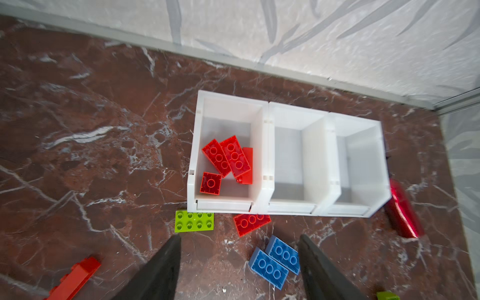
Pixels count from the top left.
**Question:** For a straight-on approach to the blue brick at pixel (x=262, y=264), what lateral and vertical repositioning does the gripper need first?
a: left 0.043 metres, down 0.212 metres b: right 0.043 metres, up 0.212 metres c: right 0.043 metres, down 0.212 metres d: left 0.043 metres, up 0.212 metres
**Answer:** c

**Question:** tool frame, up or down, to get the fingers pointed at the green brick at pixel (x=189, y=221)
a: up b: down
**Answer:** b

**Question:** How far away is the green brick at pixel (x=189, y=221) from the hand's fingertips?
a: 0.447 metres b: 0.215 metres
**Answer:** b

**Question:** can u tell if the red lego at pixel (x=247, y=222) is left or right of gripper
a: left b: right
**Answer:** b

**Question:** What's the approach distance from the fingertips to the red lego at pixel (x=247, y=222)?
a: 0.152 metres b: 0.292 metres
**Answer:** a

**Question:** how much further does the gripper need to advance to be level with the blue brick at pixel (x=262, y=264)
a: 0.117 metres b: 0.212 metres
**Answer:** a

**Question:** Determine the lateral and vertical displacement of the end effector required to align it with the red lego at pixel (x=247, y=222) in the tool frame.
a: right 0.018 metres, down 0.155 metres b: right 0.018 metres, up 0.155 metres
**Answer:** a

